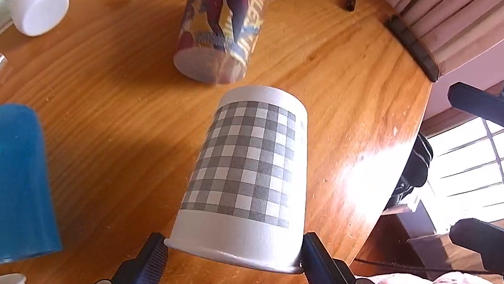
grip width for the white cup at (x=242, y=206)	0.050 meters
depth reading for the white cup at (x=242, y=206)	0.090 meters
